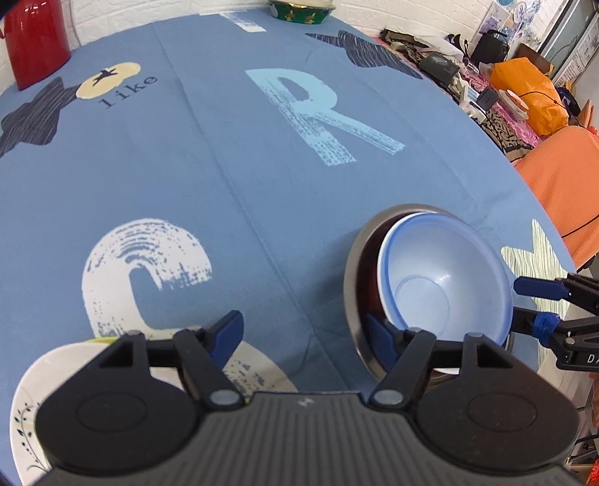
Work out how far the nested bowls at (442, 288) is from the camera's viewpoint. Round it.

18 centimeters

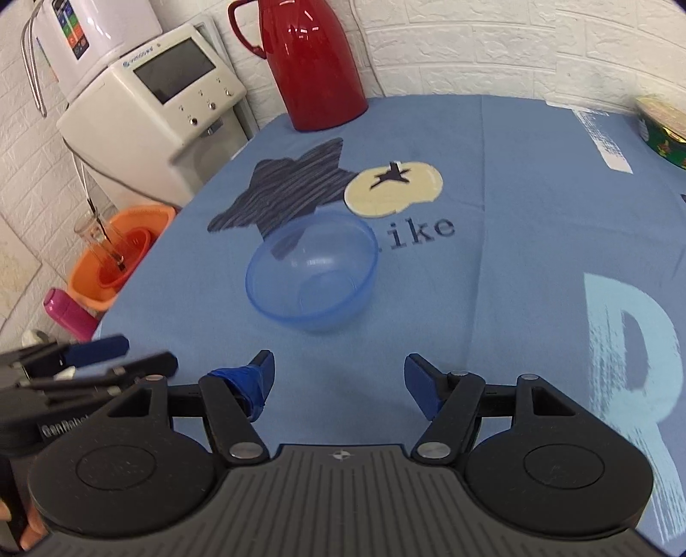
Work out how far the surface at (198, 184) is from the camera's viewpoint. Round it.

58 centimeters

